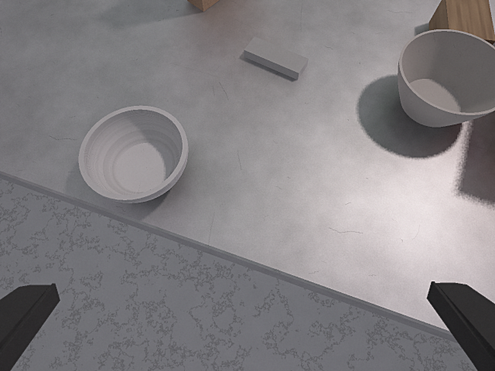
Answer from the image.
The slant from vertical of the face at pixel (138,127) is 32 deg.
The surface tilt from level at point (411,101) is 69 deg.
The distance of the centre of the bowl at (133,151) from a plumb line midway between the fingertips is 6 inches.
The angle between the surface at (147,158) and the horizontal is 0 deg.
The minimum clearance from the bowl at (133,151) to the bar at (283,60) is 5 inches.
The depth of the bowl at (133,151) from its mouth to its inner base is 1 inch.
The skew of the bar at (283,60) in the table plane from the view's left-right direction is 30 deg.
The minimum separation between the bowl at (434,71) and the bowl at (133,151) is 7 inches.
